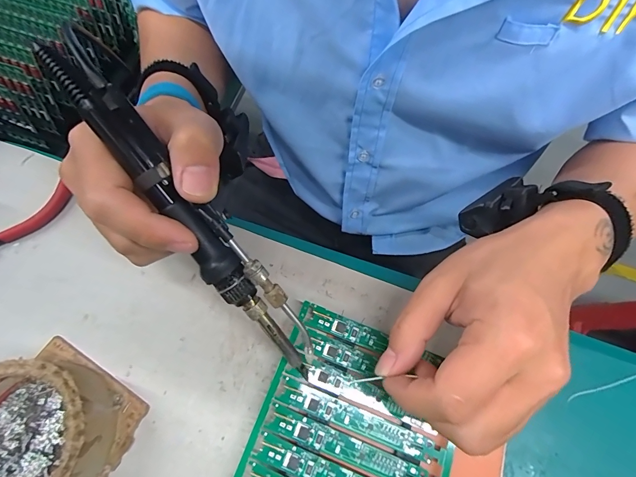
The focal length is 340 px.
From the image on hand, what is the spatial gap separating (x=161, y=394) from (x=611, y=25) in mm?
358

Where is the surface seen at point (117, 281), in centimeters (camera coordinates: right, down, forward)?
(-15.2, 3.2, 26.1)

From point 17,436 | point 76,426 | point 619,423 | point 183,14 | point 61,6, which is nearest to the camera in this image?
point 76,426

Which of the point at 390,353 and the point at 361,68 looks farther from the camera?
the point at 361,68

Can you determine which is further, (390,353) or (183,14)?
(183,14)

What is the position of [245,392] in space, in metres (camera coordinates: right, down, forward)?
(-0.049, 0.105, 0.237)

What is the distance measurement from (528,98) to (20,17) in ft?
2.54

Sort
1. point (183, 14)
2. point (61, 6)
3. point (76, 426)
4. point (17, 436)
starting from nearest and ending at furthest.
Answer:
point (76, 426) → point (17, 436) → point (183, 14) → point (61, 6)

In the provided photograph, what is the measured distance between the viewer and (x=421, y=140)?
1.089 feet

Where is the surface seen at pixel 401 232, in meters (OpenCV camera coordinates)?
(0.112, -0.009, 0.460)

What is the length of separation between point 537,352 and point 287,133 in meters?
0.29

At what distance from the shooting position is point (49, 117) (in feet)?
1.88

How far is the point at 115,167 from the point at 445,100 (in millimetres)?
240

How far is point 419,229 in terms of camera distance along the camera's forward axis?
461 millimetres

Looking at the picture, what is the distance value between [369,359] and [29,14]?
0.77m

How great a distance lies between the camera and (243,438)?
227mm

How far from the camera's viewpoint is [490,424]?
0.519ft

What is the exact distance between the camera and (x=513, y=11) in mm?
201

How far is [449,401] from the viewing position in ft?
0.51

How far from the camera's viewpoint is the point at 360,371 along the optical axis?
0.23 m

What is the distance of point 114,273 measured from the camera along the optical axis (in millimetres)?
263

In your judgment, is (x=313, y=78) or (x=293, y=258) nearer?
(x=293, y=258)

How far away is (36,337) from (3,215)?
117 millimetres
